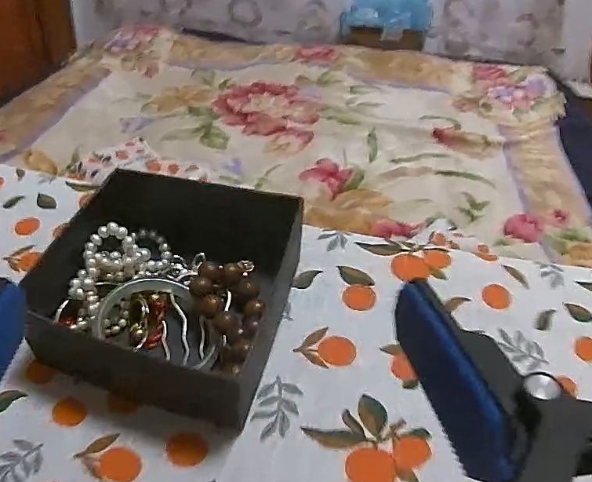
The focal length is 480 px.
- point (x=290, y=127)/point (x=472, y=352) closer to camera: point (x=472, y=352)
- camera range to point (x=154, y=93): 114.9cm
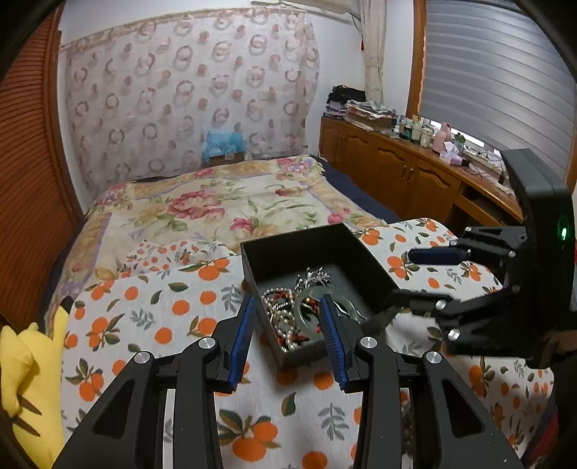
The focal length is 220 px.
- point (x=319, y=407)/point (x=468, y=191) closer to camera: point (x=319, y=407)
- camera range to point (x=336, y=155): 198.1cm
